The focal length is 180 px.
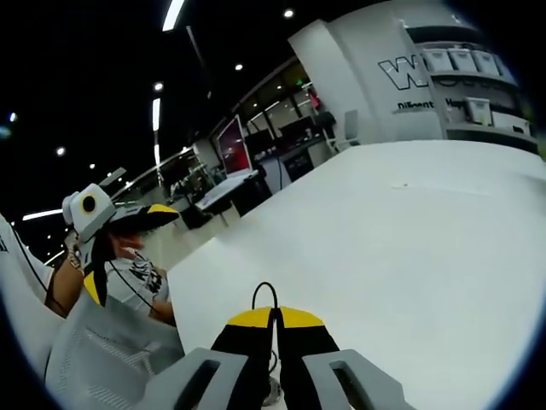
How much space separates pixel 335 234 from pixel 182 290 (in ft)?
1.218

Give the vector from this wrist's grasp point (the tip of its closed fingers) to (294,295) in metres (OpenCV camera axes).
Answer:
(0.025, 0.054, 0.124)

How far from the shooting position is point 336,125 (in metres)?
2.108

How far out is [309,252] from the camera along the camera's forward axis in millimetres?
327

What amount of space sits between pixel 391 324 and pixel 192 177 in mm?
3751

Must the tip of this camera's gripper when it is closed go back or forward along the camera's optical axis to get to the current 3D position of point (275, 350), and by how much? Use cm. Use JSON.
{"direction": "forward", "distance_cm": 5.2}

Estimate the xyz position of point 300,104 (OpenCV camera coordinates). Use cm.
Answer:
(47.6, -210.8, 286.2)

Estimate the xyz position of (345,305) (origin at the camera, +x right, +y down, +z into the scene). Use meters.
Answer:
(0.091, 0.112, 0.199)

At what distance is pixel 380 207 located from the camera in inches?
13.69

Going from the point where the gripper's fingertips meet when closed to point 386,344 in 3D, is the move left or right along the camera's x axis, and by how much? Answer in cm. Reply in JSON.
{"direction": "right", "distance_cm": 11.4}

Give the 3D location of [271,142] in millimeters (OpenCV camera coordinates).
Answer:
(-52, -1140, 2553)

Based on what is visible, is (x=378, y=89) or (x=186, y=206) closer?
(x=378, y=89)

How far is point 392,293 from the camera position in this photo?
179mm

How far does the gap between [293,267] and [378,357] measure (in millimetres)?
211

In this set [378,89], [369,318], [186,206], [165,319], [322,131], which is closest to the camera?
[369,318]

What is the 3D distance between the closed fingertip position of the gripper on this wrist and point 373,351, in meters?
0.126

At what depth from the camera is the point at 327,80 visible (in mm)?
1802

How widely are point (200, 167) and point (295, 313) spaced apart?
4021mm

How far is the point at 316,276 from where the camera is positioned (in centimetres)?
26.8

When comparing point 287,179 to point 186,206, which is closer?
point 287,179

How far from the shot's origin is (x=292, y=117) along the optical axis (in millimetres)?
3170

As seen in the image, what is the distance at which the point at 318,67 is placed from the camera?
1.747 m

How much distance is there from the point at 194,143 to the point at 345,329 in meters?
5.203

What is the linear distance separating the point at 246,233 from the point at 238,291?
0.744 feet

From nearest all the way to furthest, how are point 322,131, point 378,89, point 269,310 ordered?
point 269,310, point 378,89, point 322,131

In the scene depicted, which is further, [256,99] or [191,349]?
[256,99]

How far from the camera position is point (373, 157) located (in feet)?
2.216
